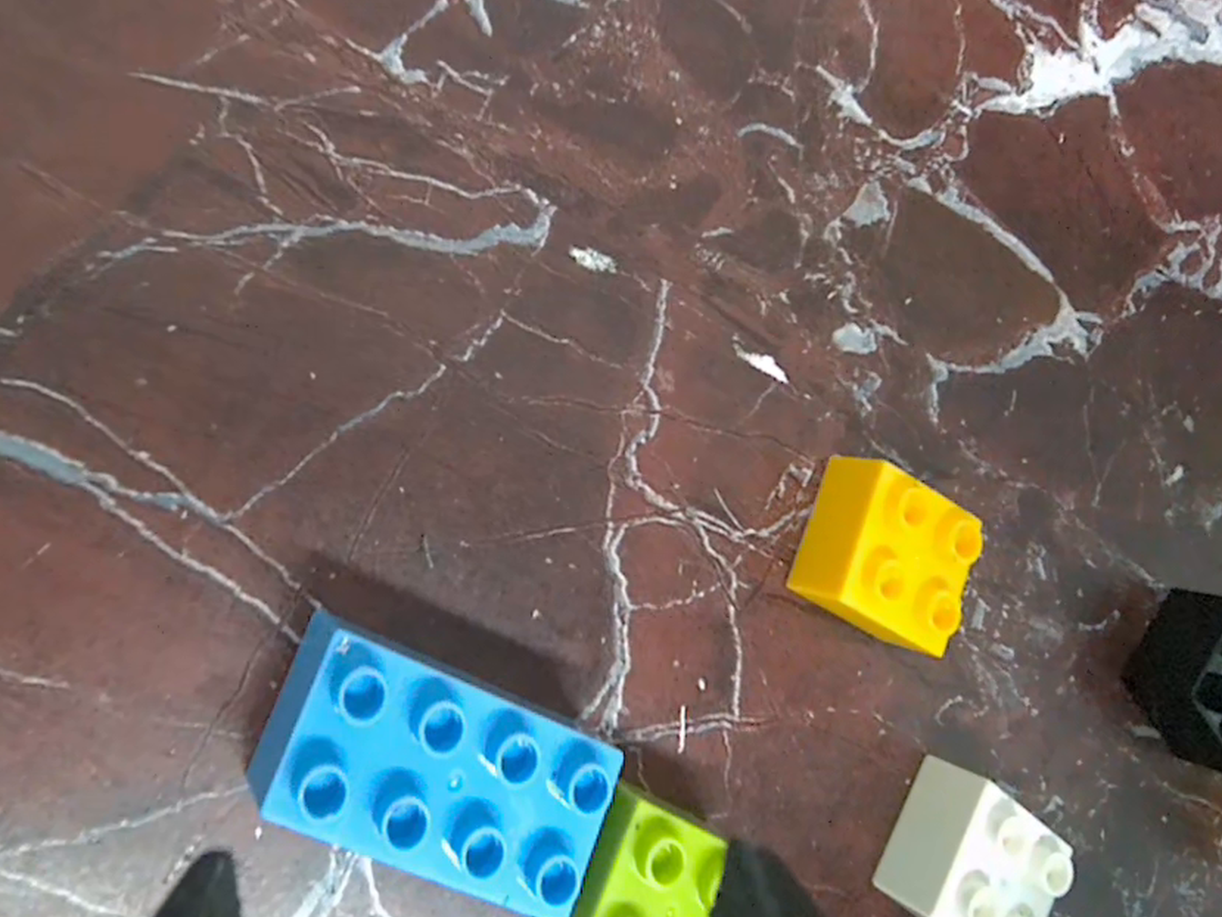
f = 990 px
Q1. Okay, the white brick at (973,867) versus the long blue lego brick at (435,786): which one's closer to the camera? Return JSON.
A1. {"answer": "long blue lego brick"}

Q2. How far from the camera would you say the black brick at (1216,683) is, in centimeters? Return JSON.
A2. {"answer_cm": 25.4}

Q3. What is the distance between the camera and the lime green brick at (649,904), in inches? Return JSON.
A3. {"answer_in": 7.6}

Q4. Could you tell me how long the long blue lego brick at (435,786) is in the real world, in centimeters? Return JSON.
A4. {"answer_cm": 6.6}

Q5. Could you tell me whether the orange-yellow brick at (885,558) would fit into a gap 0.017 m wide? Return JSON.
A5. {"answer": false}

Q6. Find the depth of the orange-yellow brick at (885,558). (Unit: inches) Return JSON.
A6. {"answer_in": 8.5}

